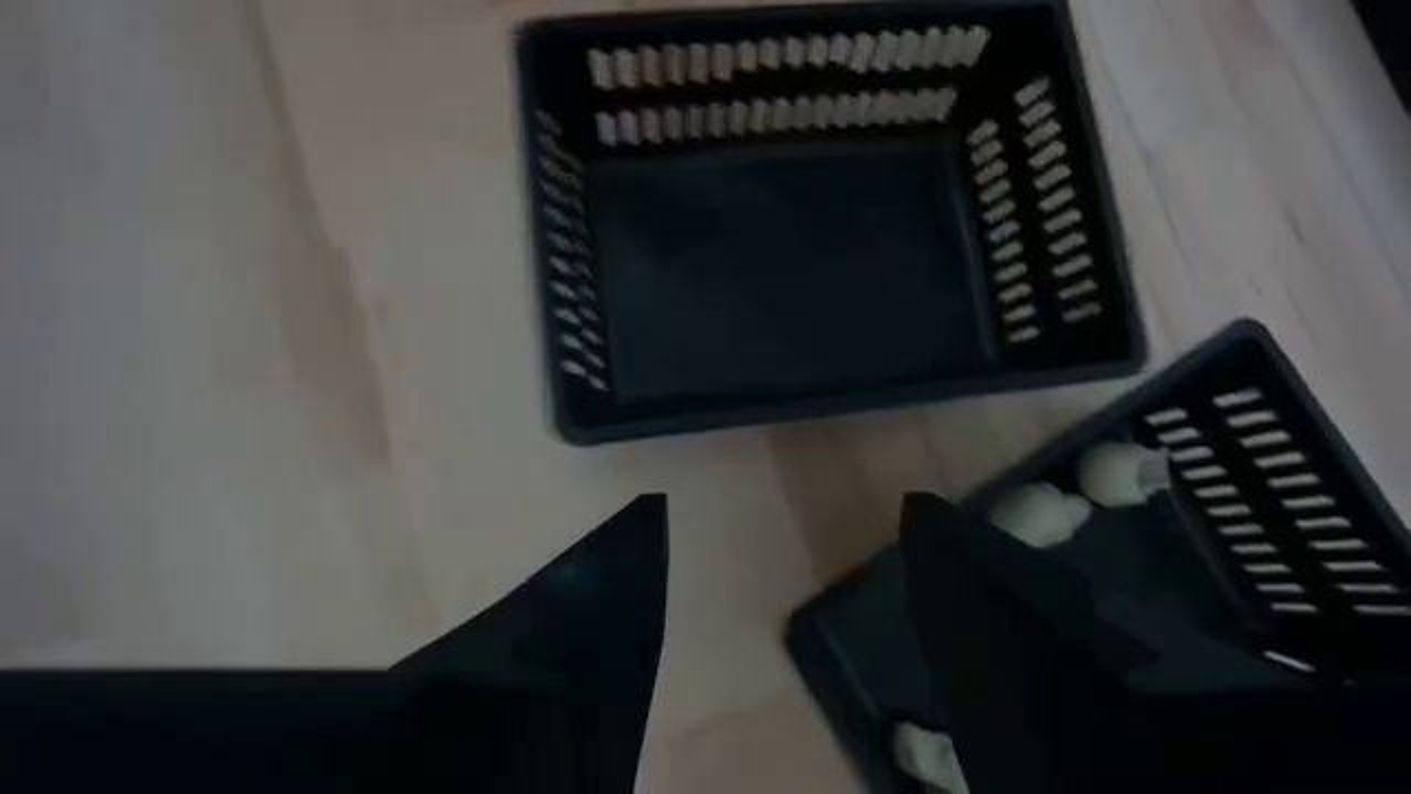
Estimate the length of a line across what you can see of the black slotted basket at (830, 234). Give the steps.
Actual size ≈ 15.6 cm
Edge pixels: (534, 236), (1103, 169)
Size in pixels = sqrt((1103 - 534)^2 + (236 - 169)^2) = 573 px
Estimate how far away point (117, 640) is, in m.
0.203
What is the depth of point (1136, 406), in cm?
18.6
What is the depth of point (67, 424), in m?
0.211
